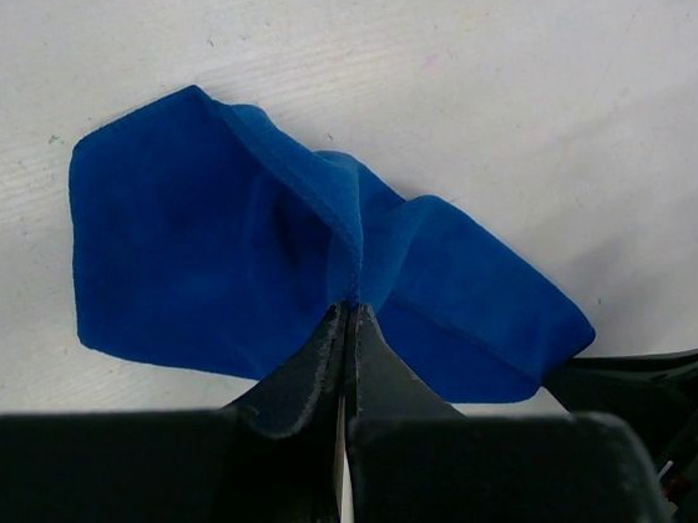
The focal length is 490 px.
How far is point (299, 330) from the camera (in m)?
0.26
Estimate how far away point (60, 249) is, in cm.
23.1
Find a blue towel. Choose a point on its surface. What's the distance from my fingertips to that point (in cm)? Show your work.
Where the fingertips would meet: pixel (352, 308), depth ≈ 14.8 cm
Blue towel: pixel (223, 233), depth ≈ 24.8 cm
Ahead = object depth - fingertip depth = 24.8 - 14.8 = 10.0 cm
Right of the fingertips ≈ -7.1 cm
Down from the fingertips ≈ -2.2 cm
Distance = sqrt(ahead^2 + right^2 + down^2) = sqrt(10.0^2 + (-7.1)^2 + (-2.2)^2) = 12.5 cm
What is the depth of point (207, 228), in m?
0.24
